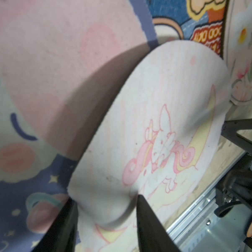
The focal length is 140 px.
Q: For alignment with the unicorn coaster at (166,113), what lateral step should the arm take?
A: Right by 3.6 centimeters
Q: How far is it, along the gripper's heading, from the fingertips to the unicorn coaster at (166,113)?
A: 2.4 centimeters
